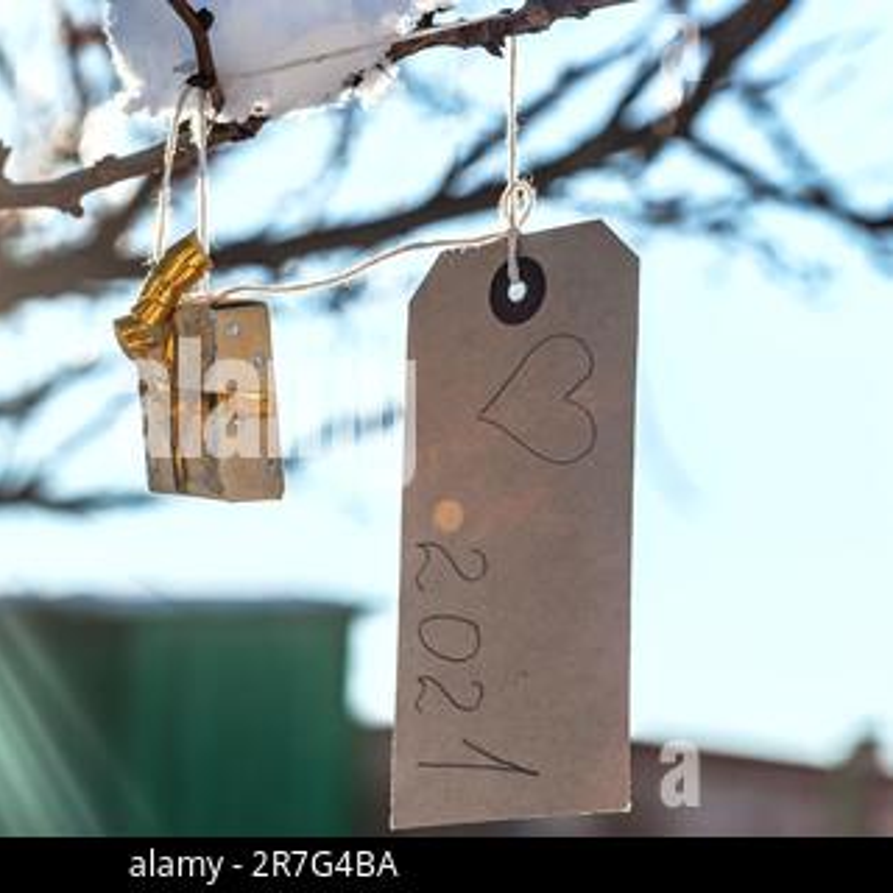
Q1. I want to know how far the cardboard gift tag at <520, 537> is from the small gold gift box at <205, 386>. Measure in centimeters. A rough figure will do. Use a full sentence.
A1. In the real scene, the cardboard gift tag at <520, 537> and the small gold gift box at <205, 386> are separated by 6 centimeters, point to point.

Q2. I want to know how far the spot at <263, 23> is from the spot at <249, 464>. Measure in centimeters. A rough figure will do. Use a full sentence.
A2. In the real scene, the spot at <263, 23> and the spot at <249, 464> are separated by 8 centimeters, point to point.

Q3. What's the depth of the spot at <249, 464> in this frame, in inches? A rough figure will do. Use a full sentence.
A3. From the lens, the spot at <249, 464> is about 21 inches away.

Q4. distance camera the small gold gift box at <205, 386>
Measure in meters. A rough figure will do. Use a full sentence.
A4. Measured from the camera, the small gold gift box at <205, 386> is 0.54 meters away.

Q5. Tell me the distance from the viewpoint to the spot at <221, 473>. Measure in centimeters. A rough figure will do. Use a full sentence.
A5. The range from the camera to the spot at <221, 473> is 54 centimeters.

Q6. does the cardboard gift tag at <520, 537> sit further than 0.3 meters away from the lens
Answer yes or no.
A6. Yes.

